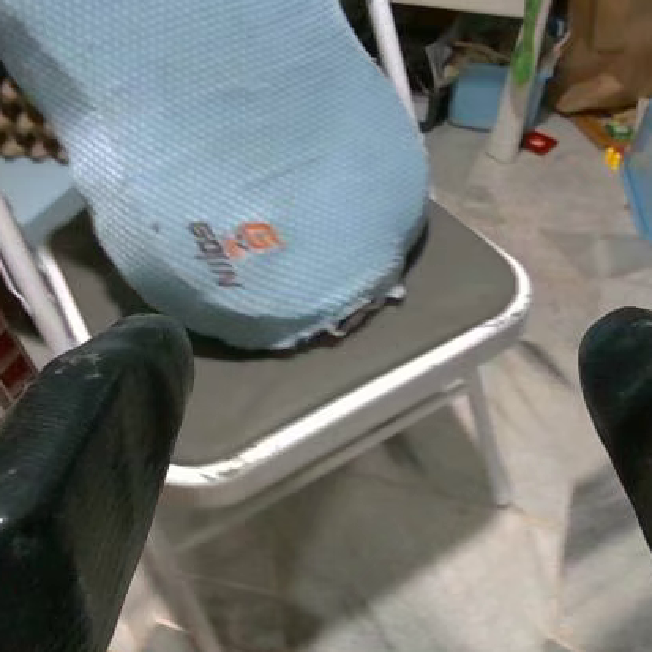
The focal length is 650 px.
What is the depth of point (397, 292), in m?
0.59
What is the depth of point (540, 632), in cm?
77.6
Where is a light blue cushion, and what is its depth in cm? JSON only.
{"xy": [180, 127], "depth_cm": 52.1}
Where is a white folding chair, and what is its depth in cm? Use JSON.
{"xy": [472, 341], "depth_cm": 56.1}
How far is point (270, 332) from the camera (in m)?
0.53
